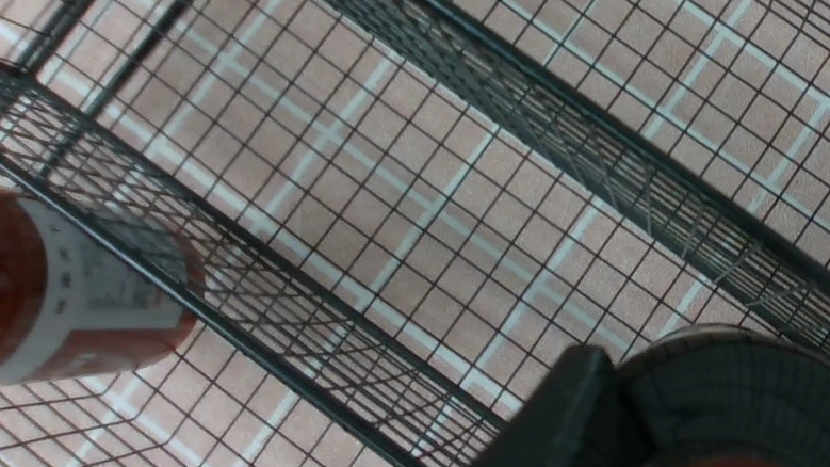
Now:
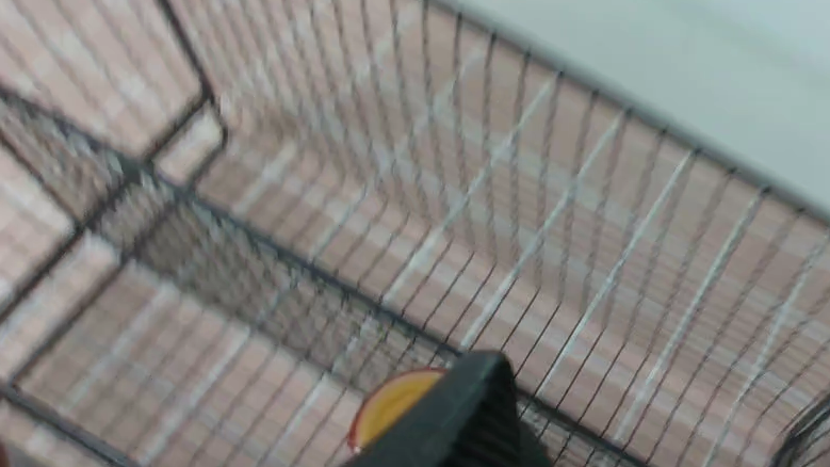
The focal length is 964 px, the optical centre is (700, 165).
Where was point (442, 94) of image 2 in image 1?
out of view
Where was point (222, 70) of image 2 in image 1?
out of view
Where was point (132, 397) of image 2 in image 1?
[251, 129]
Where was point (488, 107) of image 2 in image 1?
out of view
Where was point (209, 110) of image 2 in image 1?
out of view
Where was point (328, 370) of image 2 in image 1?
[502, 117]
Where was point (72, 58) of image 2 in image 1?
out of view
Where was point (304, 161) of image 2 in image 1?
out of view
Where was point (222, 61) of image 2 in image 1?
out of view
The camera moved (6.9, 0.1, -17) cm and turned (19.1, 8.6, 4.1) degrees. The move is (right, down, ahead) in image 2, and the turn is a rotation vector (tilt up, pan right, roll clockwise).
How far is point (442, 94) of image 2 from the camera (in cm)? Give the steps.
Same point in image 1: out of view, so can't triangulate
Depth by eye ≈ 59.3 cm
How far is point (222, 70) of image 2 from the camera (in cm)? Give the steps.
Same point in image 1: out of view, so can't triangulate
Depth by eye ≈ 57.5 cm
